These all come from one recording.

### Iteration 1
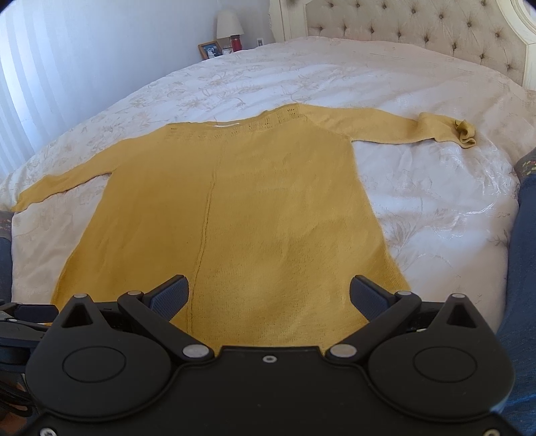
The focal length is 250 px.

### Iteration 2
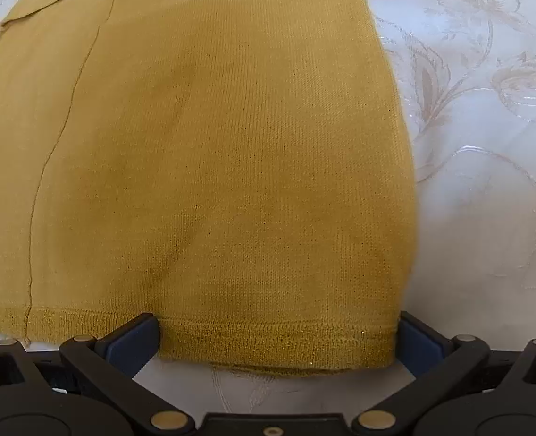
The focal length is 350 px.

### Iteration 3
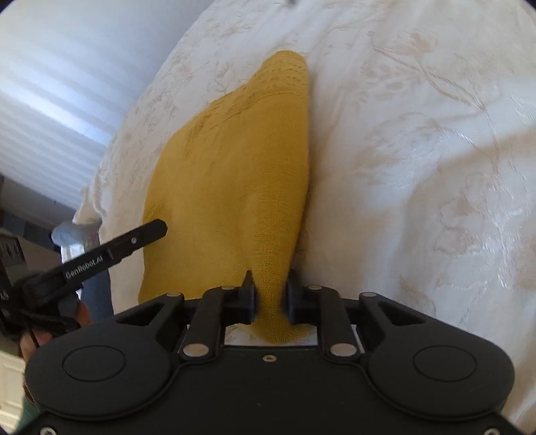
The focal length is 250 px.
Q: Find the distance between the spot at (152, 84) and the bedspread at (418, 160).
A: 32.8 inches
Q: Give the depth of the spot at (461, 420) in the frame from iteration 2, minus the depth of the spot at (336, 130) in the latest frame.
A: -4.5 inches
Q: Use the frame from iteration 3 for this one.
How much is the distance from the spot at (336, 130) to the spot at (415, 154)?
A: 2.4 inches
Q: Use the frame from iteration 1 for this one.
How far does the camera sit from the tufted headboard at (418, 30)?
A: 32.8 inches
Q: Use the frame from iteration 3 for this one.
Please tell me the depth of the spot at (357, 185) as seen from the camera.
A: 5.5 inches
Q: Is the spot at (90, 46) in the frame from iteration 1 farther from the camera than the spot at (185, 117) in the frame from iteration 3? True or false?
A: True
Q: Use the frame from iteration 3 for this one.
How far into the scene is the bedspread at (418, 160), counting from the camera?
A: 4.7 inches
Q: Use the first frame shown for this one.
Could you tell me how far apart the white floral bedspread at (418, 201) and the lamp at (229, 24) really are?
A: 72.4 inches
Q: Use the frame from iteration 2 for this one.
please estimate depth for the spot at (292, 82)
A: 6.2 inches
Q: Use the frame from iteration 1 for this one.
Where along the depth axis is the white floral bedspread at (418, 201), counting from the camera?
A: 10.6 inches
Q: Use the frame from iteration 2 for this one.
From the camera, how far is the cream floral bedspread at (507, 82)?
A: 5.3 inches
